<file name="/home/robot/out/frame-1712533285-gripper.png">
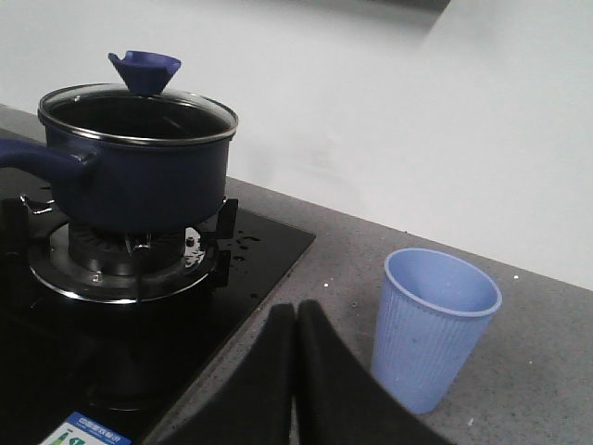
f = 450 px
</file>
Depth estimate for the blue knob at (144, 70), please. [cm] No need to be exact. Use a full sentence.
Relative to the camera, the blue knob at (144, 70) sits at a depth of 36 cm.
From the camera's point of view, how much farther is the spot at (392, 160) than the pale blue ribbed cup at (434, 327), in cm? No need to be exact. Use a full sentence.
The extra depth of the spot at (392, 160) over the pale blue ribbed cup at (434, 327) is 32 cm.
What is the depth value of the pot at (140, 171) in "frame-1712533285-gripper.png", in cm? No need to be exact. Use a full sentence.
The pot at (140, 171) in "frame-1712533285-gripper.png" appears at a camera distance of 35 cm.
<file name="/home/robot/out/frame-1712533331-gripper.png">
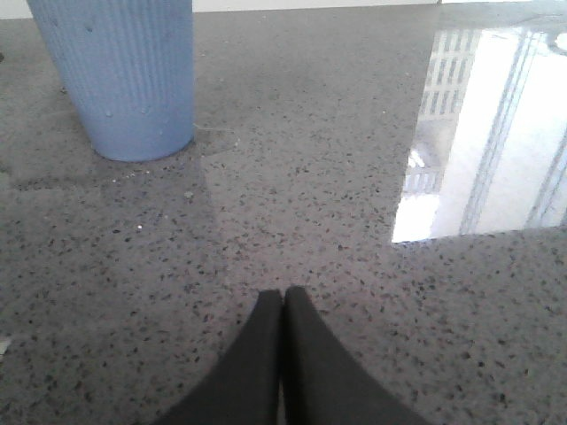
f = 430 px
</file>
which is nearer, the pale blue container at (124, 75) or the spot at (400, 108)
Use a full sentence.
Of the pale blue container at (124, 75) and the spot at (400, 108), nearest the camera position is the pale blue container at (124, 75).
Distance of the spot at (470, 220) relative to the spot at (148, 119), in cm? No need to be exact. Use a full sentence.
Measured in 3D, the distance from the spot at (148, 119) to the spot at (470, 220) is 16 cm.
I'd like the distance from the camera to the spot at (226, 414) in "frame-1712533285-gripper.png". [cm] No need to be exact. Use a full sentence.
The camera sees the spot at (226, 414) in "frame-1712533285-gripper.png" at a depth of 7 cm.
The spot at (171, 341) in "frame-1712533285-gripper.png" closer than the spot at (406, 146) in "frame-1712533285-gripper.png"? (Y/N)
Y
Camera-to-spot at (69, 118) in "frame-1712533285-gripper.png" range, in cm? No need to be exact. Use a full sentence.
Relative to the camera, the spot at (69, 118) in "frame-1712533285-gripper.png" sits at a depth of 37 cm.
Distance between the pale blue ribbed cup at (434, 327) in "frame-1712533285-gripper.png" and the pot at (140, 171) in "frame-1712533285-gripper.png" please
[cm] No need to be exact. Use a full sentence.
The real-world distance between the pale blue ribbed cup at (434, 327) in "frame-1712533285-gripper.png" and the pot at (140, 171) in "frame-1712533285-gripper.png" is approximately 24 cm.
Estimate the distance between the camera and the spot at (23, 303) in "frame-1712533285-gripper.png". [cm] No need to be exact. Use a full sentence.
Seen from the camera, the spot at (23, 303) in "frame-1712533285-gripper.png" lies at a depth of 38 cm.
